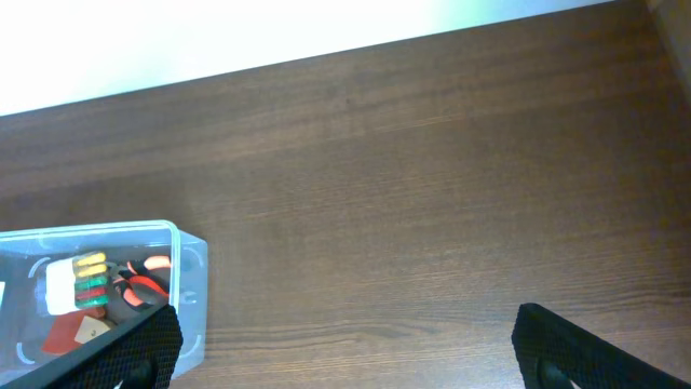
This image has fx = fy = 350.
depth from camera for the point at x=523, y=357
Report lengths in mm. 90mm
What is the distance between the camera and the point at x=227, y=351? Report lengths in mm. 455mm
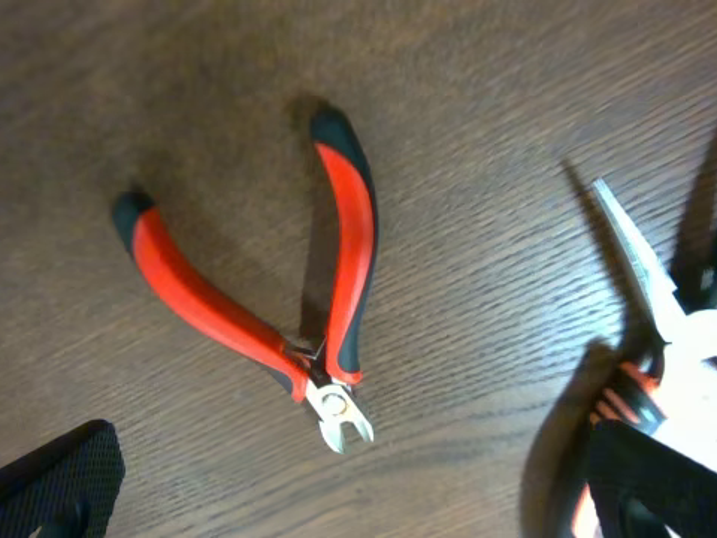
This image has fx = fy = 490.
depth from camera for the point at x=12, y=498
Report lengths in mm. 66mm
What is the distance between the camera and the point at x=162, y=417? Report lengths in mm. 169mm
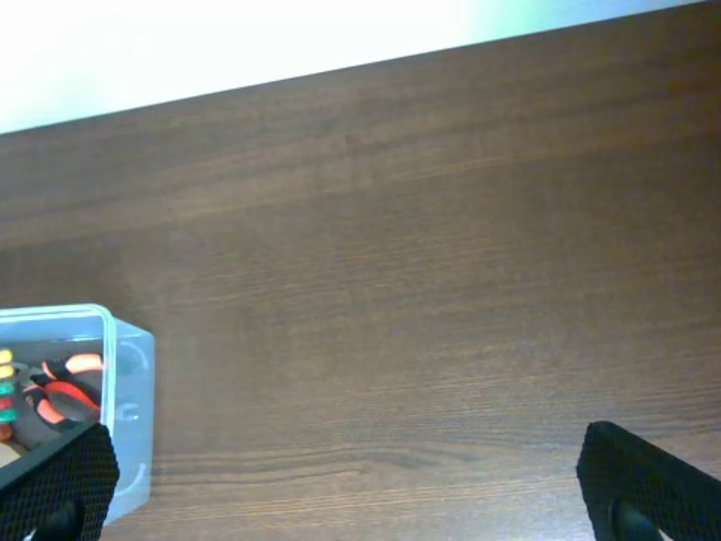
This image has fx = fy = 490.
depth from camera for the point at x=281, y=190
Report lengths in mm. 516mm
What is the distance between the camera and the point at x=651, y=223? Report lengths in mm. 474mm
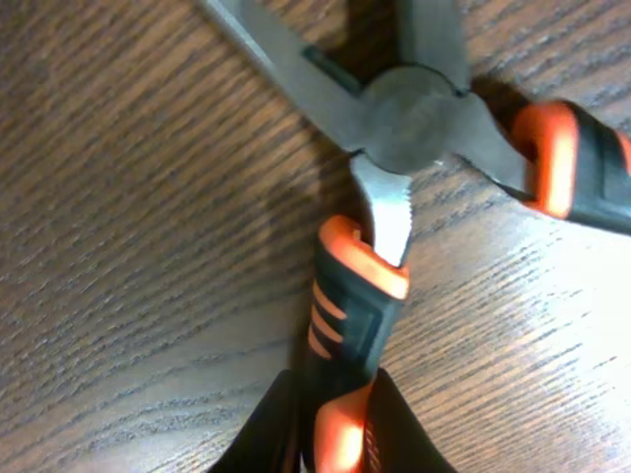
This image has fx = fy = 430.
depth from camera for the point at x=242, y=440
Report lengths in mm. 63mm
What is the distance between the camera and the point at x=118, y=400? Report lengths in mm. 102mm
